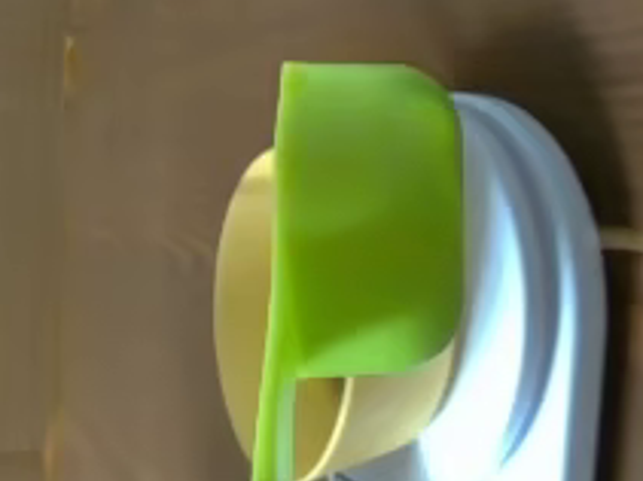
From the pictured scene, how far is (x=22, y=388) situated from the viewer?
1.073 metres

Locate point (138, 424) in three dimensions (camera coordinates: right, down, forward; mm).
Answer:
(-150, 150, 795)

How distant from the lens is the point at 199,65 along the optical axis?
2.251 feet

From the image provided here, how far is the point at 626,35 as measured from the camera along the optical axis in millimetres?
319

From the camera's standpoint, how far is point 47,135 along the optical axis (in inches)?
41.95

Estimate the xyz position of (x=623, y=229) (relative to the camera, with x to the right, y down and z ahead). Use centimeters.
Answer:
(9.4, -0.3, 31.7)

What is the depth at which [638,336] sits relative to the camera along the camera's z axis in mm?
310

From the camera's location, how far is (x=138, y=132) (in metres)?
0.818

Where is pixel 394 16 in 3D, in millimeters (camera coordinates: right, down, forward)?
(32, -100, 450)

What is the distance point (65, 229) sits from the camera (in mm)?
1057

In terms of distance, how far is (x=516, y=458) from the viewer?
0.323 metres

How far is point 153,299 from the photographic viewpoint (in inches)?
30.31

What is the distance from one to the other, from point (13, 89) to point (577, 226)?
2.816 feet
